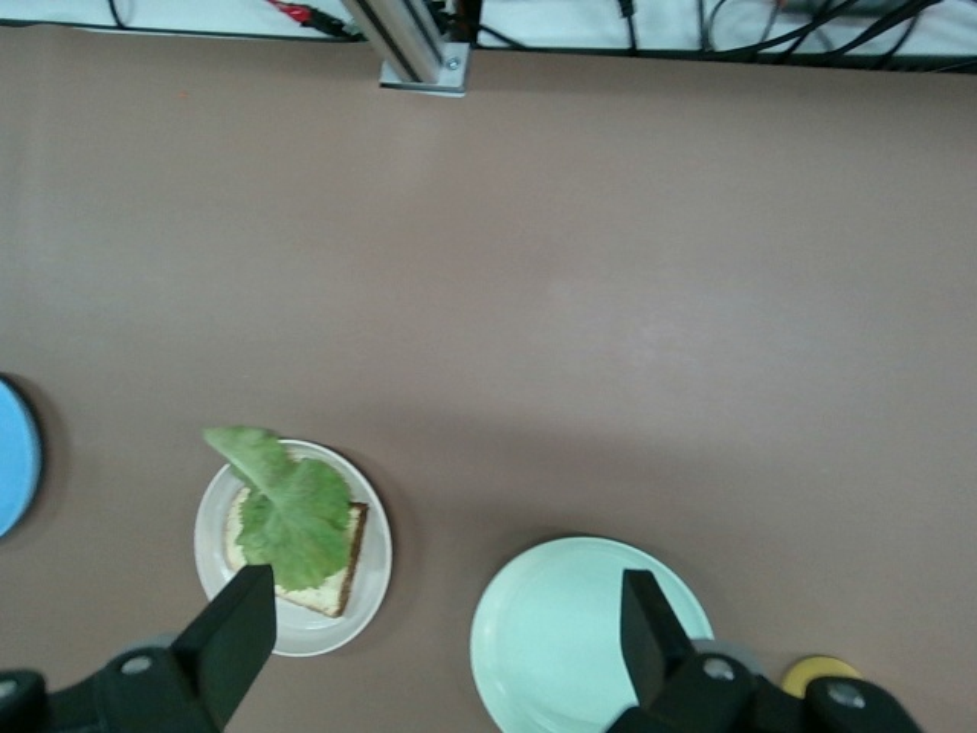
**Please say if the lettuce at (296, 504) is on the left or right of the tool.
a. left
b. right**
a

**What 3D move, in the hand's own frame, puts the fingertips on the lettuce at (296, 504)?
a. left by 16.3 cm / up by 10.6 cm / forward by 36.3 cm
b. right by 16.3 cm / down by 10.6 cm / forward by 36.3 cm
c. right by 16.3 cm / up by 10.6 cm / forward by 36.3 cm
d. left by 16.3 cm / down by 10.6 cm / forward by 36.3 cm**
d

